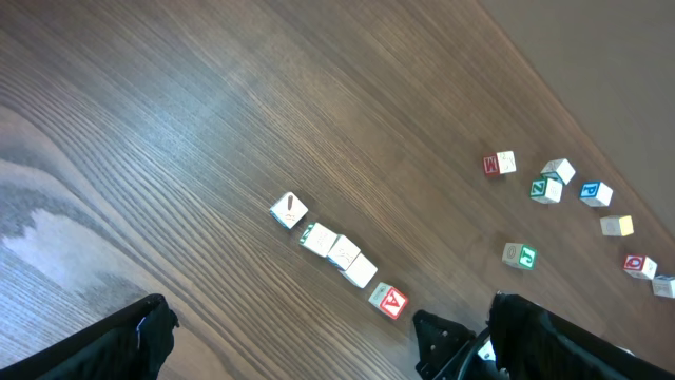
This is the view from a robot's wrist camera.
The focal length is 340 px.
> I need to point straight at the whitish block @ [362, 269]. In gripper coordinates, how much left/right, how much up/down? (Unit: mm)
It's 29mm to the right and 188mm down in the gripper's frame.
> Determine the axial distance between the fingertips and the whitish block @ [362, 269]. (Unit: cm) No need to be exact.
25cm or so.
